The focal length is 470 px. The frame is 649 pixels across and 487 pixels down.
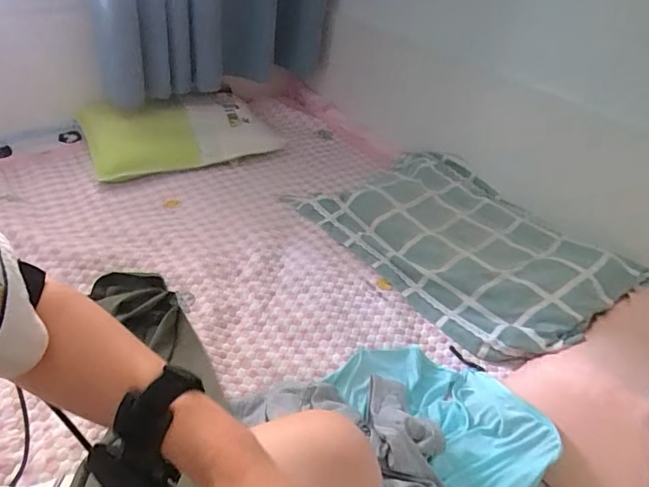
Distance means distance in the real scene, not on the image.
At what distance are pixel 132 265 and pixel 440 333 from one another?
0.509 metres

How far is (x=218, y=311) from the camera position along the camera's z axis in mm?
704

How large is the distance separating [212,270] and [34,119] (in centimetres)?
65.2

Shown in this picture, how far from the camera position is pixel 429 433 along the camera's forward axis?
0.551 metres

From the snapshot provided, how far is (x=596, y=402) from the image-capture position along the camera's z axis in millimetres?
593

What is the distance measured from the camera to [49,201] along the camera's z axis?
869 mm

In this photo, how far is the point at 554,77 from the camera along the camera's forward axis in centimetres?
99.6

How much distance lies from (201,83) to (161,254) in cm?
55.9

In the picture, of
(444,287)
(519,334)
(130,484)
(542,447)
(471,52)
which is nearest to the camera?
(130,484)

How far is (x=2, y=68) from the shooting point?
99.2 cm

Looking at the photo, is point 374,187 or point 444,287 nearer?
point 444,287

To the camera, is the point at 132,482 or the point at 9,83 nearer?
the point at 132,482

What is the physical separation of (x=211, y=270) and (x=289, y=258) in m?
0.141

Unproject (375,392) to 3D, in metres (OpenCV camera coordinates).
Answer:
(0.066, 0.200, 0.630)

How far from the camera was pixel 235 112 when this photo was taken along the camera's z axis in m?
1.078

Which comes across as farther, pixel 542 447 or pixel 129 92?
pixel 129 92

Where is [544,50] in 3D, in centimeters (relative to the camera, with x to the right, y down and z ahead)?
(40.1, -35.3, 89.2)

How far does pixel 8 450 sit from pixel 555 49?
105.7cm

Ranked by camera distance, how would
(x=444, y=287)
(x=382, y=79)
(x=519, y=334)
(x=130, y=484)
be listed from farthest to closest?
(x=382, y=79) → (x=444, y=287) → (x=519, y=334) → (x=130, y=484)

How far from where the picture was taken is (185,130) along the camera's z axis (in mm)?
984

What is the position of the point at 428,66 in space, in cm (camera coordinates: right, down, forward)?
(21.0, -36.2, 97.6)

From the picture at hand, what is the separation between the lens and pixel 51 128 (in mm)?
1042

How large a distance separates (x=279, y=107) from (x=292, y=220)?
411 millimetres
